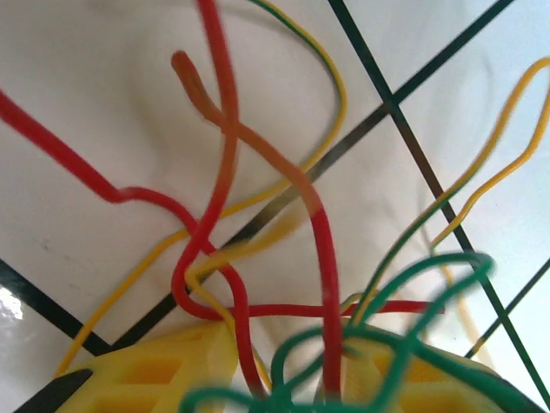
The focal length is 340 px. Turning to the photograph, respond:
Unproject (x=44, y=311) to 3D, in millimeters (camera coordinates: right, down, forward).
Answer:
(-51, 23, 75)

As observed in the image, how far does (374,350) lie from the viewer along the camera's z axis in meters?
0.07

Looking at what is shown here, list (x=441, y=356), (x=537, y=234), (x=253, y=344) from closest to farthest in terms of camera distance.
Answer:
(x=441, y=356)
(x=253, y=344)
(x=537, y=234)

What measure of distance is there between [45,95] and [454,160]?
114 mm

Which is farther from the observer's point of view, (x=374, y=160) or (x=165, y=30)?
(x=374, y=160)

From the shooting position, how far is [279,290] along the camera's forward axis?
9.6 cm

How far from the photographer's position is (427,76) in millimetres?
103

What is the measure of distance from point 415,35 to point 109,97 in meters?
0.08

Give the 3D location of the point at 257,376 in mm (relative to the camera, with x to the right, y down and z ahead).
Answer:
(-5, 45, 90)

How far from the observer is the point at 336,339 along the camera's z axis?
0.08m

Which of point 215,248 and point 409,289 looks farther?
point 409,289

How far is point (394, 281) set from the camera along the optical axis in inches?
4.36

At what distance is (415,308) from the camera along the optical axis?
0.12 meters

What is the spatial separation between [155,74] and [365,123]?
0.186ft

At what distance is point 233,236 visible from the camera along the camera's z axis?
88 mm

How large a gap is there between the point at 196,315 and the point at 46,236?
39 mm

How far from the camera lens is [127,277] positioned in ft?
0.26

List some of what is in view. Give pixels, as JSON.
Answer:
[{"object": "cables", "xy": [324, 259]}]
